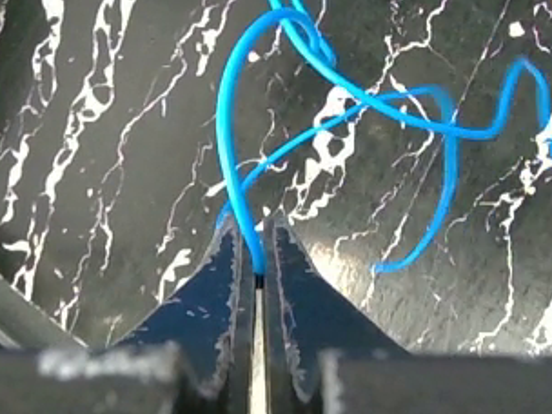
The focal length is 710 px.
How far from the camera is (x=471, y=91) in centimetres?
32.7

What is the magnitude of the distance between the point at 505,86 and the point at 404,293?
0.107 meters

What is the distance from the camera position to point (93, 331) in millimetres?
425

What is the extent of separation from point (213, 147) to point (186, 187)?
0.091 feet

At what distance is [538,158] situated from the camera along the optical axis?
0.314m

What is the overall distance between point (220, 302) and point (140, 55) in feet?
1.119

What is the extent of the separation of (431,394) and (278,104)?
0.343 meters

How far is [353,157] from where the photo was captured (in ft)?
1.160

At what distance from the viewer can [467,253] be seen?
0.328 meters

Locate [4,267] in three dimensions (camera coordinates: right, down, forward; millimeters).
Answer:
(-175, 38, 460)

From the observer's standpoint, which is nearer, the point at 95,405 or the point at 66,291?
the point at 95,405

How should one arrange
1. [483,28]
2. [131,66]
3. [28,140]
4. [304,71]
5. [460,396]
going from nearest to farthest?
1. [460,396]
2. [483,28]
3. [304,71]
4. [131,66]
5. [28,140]

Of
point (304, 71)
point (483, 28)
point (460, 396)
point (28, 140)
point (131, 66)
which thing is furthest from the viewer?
point (28, 140)

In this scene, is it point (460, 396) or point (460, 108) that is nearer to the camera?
point (460, 396)

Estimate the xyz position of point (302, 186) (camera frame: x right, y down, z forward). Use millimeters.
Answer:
(13, -11, 366)

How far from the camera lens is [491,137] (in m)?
0.324

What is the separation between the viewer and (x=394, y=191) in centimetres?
34.4

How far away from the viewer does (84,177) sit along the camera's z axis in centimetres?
43.2

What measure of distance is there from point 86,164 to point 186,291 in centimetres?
34.8

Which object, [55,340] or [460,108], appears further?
[55,340]

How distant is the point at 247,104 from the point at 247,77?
0.015 m

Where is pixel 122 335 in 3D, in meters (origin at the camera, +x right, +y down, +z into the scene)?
(-0.018, 0.015, 0.085)

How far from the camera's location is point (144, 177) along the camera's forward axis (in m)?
0.412
